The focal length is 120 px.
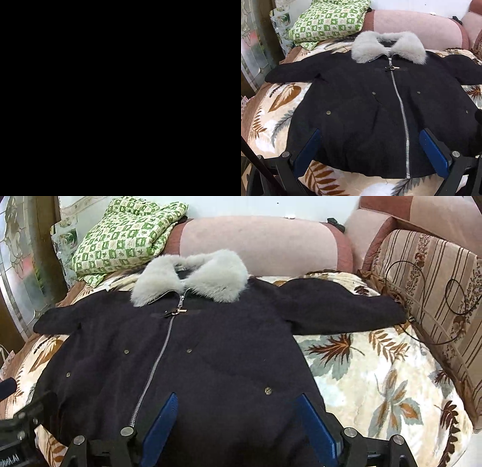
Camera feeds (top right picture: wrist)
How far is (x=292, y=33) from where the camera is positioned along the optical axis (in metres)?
0.61

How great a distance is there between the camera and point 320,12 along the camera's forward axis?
54.9cm

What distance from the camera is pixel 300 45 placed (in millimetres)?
681

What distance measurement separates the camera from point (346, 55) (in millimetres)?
508

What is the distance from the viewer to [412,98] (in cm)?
28.7

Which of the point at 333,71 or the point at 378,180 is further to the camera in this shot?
the point at 333,71

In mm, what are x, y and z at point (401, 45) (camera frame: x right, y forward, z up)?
(170, 444, 226)

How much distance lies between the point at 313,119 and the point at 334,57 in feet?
1.01

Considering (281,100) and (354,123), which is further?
(281,100)

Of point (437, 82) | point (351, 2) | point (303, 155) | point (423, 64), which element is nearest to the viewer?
point (303, 155)

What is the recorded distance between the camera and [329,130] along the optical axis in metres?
0.23

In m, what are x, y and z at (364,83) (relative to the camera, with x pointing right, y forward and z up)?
(0.009, 0.358, 0.044)

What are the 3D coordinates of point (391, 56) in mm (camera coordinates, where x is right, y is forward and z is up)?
(127, 469, 180)

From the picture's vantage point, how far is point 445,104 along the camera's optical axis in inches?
9.68

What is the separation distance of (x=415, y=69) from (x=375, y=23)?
1.365ft

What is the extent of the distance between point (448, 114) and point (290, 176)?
11.84 inches

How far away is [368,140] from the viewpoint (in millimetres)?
217

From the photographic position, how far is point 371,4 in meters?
0.70

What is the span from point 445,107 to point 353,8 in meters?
0.66

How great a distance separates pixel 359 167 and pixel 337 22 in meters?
0.65

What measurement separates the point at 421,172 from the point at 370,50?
0.45 m

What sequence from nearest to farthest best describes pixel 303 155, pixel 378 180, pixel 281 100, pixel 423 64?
pixel 303 155
pixel 378 180
pixel 281 100
pixel 423 64

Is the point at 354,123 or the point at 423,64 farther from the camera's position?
the point at 423,64
